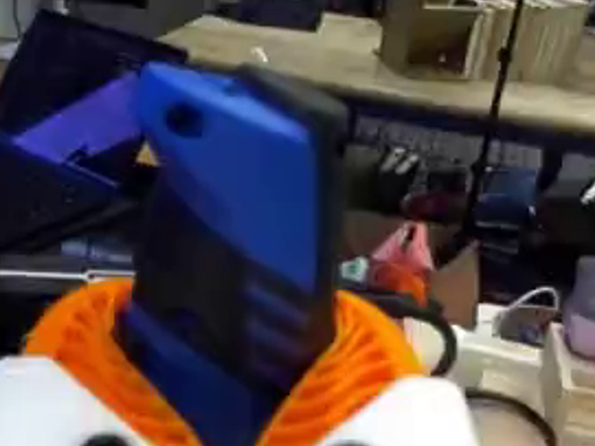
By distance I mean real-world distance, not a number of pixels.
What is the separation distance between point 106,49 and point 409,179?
1.57 meters

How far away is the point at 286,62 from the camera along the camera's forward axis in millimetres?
2083

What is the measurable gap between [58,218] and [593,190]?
7.053 ft

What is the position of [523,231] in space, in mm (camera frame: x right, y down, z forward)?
(702, 29, 2615)

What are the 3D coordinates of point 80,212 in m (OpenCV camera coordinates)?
(-0.252, -0.013, 0.911)

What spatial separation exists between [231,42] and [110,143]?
1.24 metres

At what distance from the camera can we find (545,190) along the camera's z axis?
2.80 meters

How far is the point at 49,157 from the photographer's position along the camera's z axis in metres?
1.03

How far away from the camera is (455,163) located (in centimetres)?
280.5

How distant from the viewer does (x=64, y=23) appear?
43.38 inches

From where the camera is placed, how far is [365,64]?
85.05 inches

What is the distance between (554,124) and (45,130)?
4.240 ft

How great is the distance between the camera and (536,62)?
218.4cm

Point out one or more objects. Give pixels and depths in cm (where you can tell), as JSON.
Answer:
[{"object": "black cable", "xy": [510, 427]}, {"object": "open laptop", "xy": [16, 159], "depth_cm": 100.7}, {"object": "blue screwdriver", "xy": [236, 247]}]

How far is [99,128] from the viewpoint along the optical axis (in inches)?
40.14
